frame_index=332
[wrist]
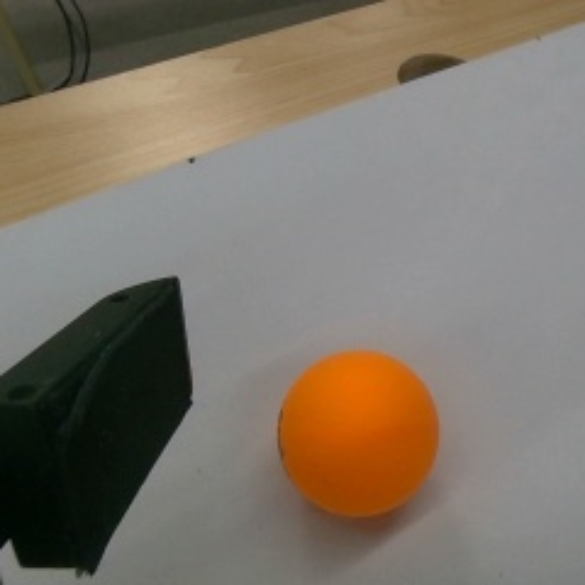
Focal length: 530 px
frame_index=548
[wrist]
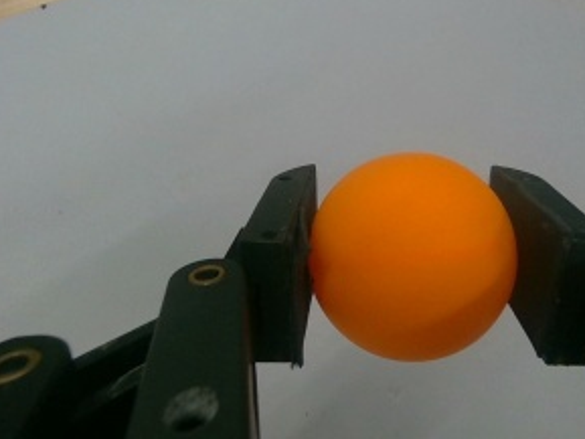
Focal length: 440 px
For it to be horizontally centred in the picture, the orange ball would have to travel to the left.
